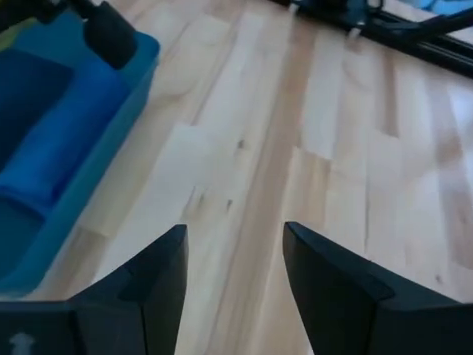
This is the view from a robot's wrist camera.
> Quick one: fingertip distance to the blue towel at <57, 148>? Answer in inches.
About 7.9 inches
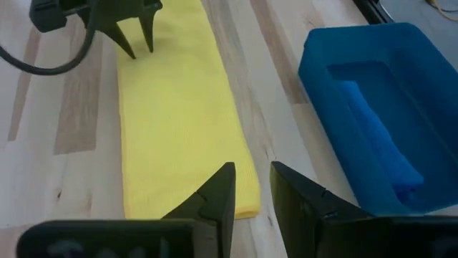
> Quick one: fingertip distance to the blue towel at <378, 145>? Answer in inches.
About 9.1 inches
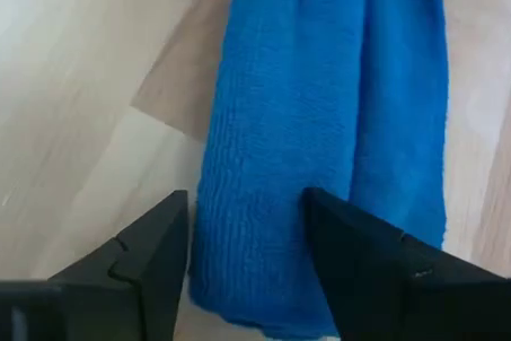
> Quick one: fingertip distance to the blue cloth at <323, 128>? Answer in inches.
About 1.3 inches
